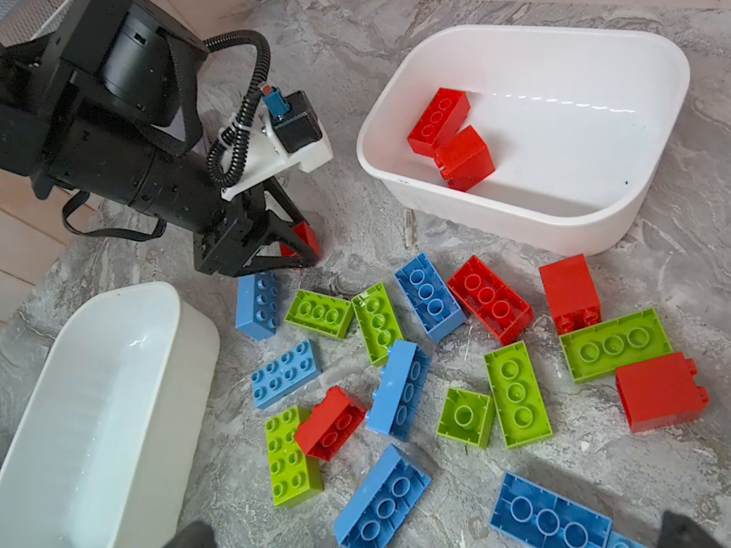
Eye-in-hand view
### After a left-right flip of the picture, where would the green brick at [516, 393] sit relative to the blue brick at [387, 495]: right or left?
Left.

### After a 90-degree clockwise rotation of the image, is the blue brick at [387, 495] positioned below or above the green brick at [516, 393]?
Above.

